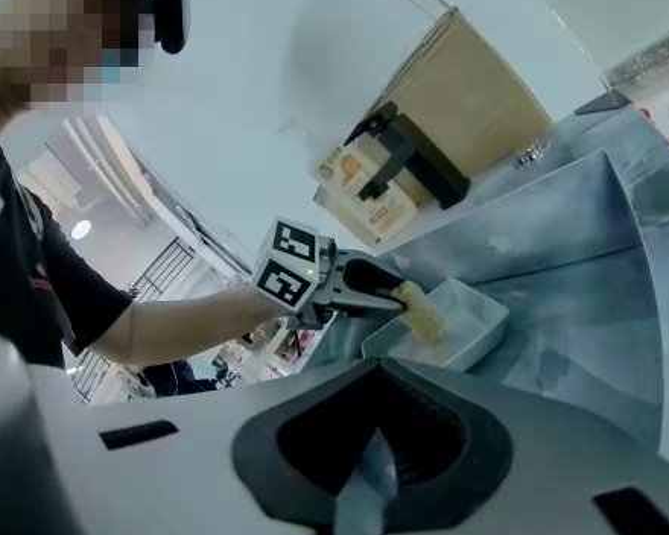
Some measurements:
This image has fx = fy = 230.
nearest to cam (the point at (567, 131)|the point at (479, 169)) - The point at (567, 131)
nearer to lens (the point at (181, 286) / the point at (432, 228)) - The point at (432, 228)
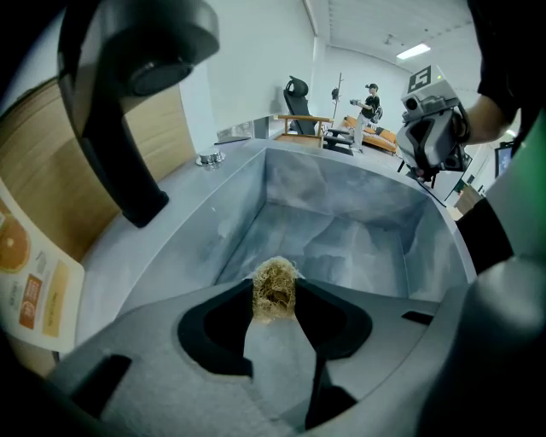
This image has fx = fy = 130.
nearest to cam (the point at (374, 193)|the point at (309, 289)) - The point at (309, 289)
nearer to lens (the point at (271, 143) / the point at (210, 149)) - The point at (210, 149)
